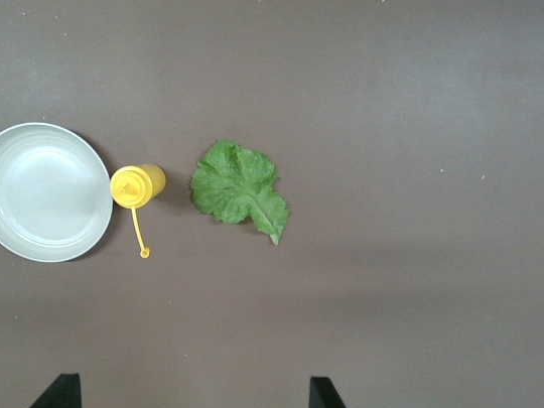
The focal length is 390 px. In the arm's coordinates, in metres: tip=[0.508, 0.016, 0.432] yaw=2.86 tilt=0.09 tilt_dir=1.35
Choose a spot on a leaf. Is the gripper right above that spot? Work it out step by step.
Leaf: pixel (234, 176)
Going straight down, the gripper lands at: (212, 224)
Offset right in the image ~ 0.032 m
Offset up in the image ~ 0.072 m
Image right, in the arm's axes = (cos(yaw), sin(yaw)) = (cos(2.86), sin(2.86)) = (-0.961, 0.278)
Image up, in the arm's axes = (-sin(yaw), cos(yaw)) = (-0.278, -0.961)
Move = offset right * image right + offset up * image up = 0.032 * (-0.961, 0.278) + 0.072 * (-0.278, -0.961) = (-0.051, -0.060) m
Target = tip + move = (0.508, 0.016) + (-0.051, -0.060) = (0.457, -0.044) m
Distance to move = sqrt((-0.051)**2 + (-0.060)**2) = 0.079 m
Lined up (within 0.02 m)? 0.079 >= 0.02, so no
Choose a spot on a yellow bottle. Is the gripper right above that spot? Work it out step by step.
Yellow bottle: pixel (135, 185)
Going straight down, the gripper lands at: (212, 224)
Offset right in the image ~ -0.080 m
Offset up in the image ~ 0.068 m
Image right, in the arm's axes = (cos(yaw), sin(yaw)) = (cos(2.86), sin(2.86)) = (-0.961, 0.278)
Image up, in the arm's axes = (-sin(yaw), cos(yaw)) = (-0.278, -0.961)
Move = offset right * image right + offset up * image up = -0.080 * (-0.961, 0.278) + 0.068 * (-0.278, -0.961) = (0.058, -0.088) m
Target = tip + move = (0.508, 0.016) + (0.058, -0.088) = (0.566, -0.072) m
Distance to move = sqrt(0.058**2 + (-0.088)**2) = 0.105 m
Lined up (within 0.02 m)? 0.105 >= 0.02, so no
